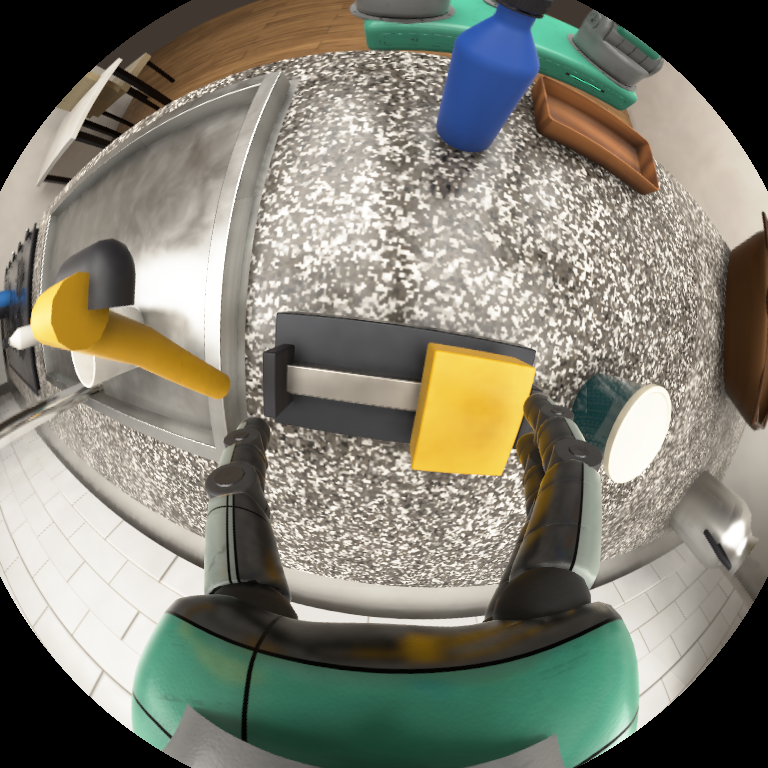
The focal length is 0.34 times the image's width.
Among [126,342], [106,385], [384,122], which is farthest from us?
[106,385]

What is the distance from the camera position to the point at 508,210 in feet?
0.606

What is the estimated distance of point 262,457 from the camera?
10.1 centimetres

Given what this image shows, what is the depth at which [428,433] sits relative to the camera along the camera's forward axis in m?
0.163

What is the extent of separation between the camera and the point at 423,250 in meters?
0.203

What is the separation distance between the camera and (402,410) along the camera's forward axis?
21.2 cm

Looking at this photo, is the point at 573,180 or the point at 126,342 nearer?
the point at 126,342

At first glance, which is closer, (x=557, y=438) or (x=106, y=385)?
(x=557, y=438)

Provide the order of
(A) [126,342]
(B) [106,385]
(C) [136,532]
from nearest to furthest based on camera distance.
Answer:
1. (A) [126,342]
2. (B) [106,385]
3. (C) [136,532]

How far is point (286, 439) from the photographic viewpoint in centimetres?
26.4

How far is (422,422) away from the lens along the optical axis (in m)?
0.161

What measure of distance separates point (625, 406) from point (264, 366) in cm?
29.4

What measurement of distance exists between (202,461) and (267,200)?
1.083 feet

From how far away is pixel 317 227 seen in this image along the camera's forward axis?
200mm

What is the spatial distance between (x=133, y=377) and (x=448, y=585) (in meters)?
0.603

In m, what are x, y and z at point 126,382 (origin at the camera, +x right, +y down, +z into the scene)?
(-0.397, -0.002, 0.258)

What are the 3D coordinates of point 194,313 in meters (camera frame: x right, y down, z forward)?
(-0.210, -0.078, 0.226)

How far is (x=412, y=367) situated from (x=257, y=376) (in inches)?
6.21

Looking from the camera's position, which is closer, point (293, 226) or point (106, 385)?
point (293, 226)

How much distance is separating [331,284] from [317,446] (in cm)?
16.4

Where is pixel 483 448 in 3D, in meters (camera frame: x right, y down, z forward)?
(0.068, 0.044, 0.164)

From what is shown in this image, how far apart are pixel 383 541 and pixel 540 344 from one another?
1.007 ft

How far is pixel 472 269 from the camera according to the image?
205 mm
